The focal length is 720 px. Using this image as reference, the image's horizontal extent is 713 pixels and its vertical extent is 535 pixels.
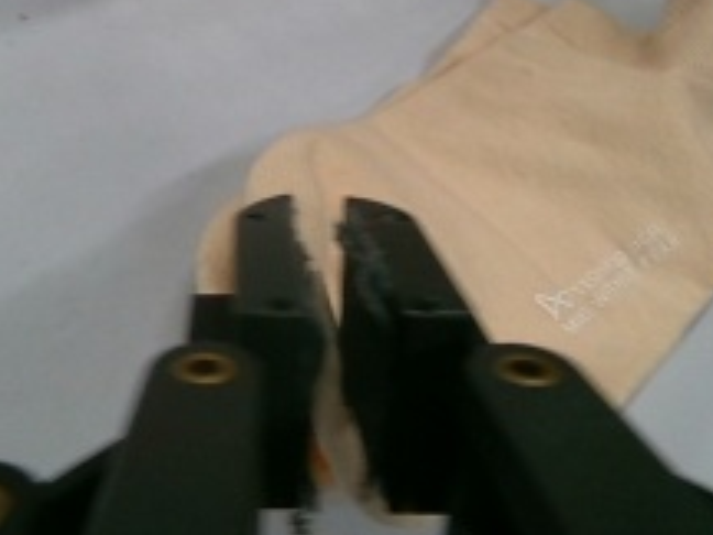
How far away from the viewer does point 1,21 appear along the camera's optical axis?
0.152 meters

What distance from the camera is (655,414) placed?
0.166 m

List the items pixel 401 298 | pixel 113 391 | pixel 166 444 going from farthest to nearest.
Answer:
pixel 113 391 → pixel 401 298 → pixel 166 444

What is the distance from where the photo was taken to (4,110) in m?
0.141

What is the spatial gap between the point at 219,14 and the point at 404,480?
0.137 metres

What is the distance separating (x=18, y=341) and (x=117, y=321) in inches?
0.71

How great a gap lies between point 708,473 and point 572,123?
0.278 feet

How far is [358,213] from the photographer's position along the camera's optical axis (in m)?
0.102

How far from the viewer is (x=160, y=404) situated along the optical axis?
0.211 feet

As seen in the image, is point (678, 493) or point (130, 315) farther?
point (130, 315)

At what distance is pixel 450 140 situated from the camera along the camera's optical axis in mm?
177

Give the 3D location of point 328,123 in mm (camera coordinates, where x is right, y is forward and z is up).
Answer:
(-7, 175, 35)

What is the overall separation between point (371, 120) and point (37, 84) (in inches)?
3.05

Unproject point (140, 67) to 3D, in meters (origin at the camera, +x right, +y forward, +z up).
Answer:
(-0.051, 0.161, 0.047)

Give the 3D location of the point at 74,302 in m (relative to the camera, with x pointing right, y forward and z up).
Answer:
(-0.052, 0.127, -0.007)

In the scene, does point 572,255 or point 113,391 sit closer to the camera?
point 113,391

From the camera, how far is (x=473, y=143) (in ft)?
0.587

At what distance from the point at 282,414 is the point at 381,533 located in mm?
59

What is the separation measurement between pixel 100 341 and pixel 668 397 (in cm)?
12.4

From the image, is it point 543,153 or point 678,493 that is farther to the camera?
point 543,153

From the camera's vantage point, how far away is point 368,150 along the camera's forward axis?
0.161m

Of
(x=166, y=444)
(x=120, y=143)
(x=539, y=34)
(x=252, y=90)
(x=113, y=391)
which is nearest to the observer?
(x=166, y=444)

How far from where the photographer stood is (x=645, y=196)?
0.185 metres
